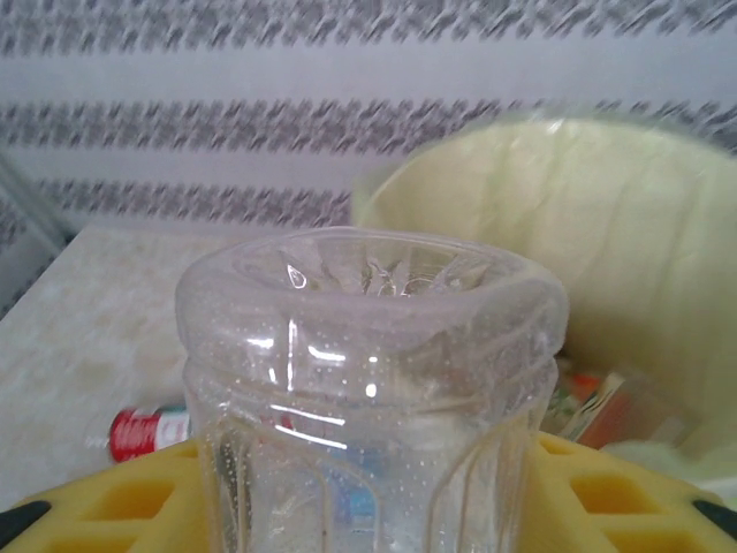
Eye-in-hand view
How far does the bin located at (645, 219) lie from the point of view of this shot?
(a) 34.8 cm
(b) 59.7 cm

a

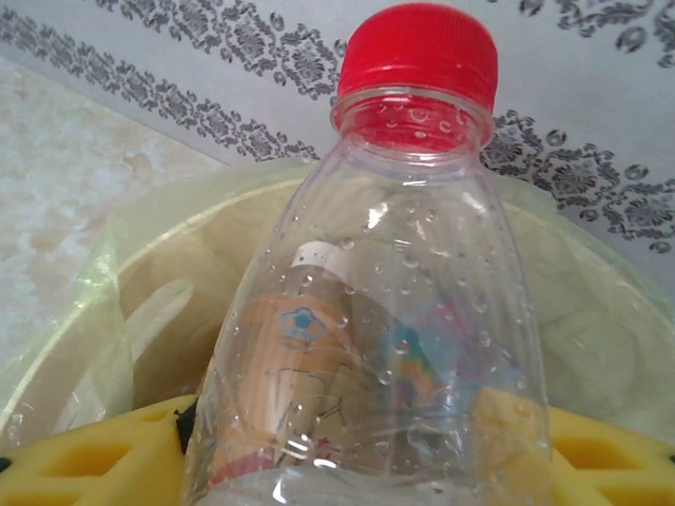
How far does the point at (53, 458) lie from the point of view of this shot?
(a) 6.5 cm
(b) 3.0 cm
(c) 14.2 cm
(d) 1.4 cm

a

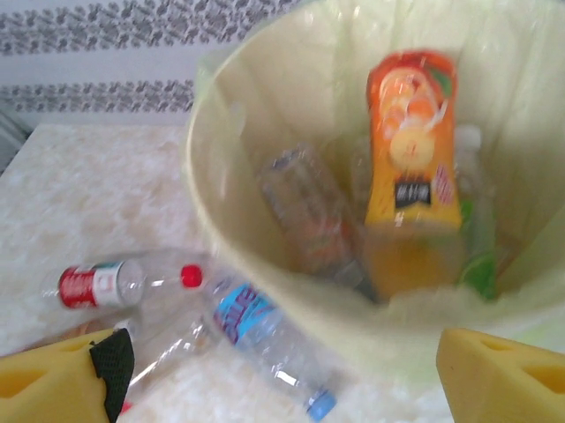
How far does the point at (447, 80) lie from the point of view of this shot?
(a) 6.0 cm
(b) 12.0 cm
(c) 24.0 cm
(d) 3.0 cm

c

